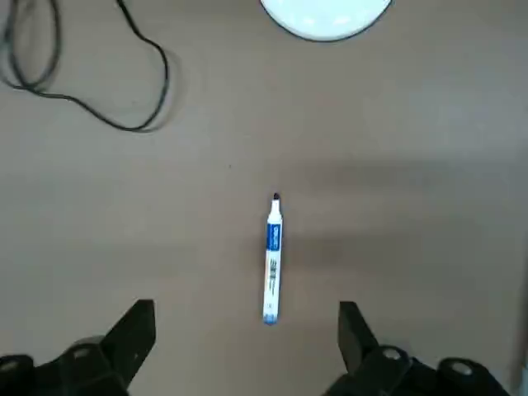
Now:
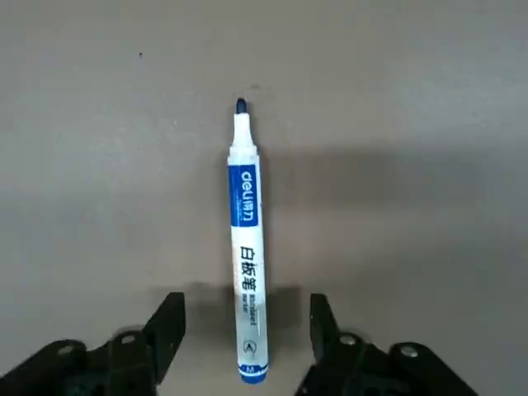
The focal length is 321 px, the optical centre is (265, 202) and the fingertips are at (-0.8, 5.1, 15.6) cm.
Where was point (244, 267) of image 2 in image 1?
[271, 269]
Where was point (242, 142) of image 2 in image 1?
[275, 213]
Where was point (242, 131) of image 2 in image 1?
[275, 208]
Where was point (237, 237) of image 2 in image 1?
[268, 255]
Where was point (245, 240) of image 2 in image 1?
[272, 256]
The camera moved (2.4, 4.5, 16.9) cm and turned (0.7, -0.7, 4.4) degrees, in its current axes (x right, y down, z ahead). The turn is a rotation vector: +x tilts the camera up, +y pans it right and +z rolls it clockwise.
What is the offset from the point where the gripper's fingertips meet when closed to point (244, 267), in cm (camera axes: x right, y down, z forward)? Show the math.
Match in image 1: (271, 269)
Lens distortion: small
Without the rotation = (271, 269) rotated by (-0.7, 0.7, -4.4) degrees = (280, 272)
Disparity in x = 280 - 244 = 36 px
Pixels from centre = 280 - 265 = 15 px
Depth = (focal length * move right - pixels from centre * move ahead) / disparity = (321 * 2.4 - 15 * 16.9) / 36 = (770.4 - 253.5) / 36 = 516.9 / 36 = 14.4 cm
Right of the camera = (x - centre x) * depth / focal length = (244 - 265) * 14.4 / 321 = -0.9 cm
Down from the camera = (y - centre y) * depth / focal length = (267 - 202) * 14.4 / 321 = 2.9 cm
From the fingertips = (right, down, depth) - fingertips = (-0.9, 2.9, 14.4) - (-0.8, 5.1, 15.6) = (-0.1, -2.2, -1.2) cm
If I closed now, would that point be between the fingertips? no
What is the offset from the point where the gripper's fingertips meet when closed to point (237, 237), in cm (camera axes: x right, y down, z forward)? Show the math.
Match in image 1: (268, 255)
Lens distortion: small
Without the rotation = (268, 255) rotated by (-0.7, 0.7, -4.4) degrees = (276, 259)
Disparity in x = 276 - 237 = 39 px
Pixels from centre = 276 - 265 = 11 px
Depth = (focal length * move right - pixels from centre * move ahead) / disparity = (321 * 2.4 - 11 * 16.9) / 39 = (770.4 - 185.9) / 39 = 584.5 / 39 = 15.0 cm
Right of the camera = (x - centre x) * depth / focal length = (237 - 265) * 15.0 / 321 = -1.3 cm
Down from the camera = (y - centre y) * depth / focal length = (237 - 202) * 15.0 / 321 = 1.6 cm
From the fingertips = (right, down, depth) - fingertips = (-1.3, 1.6, 15.0) - (-0.8, 5.1, 15.6) = (-0.5, -3.5, -0.6) cm
If I closed now, would that point be between the fingertips? no
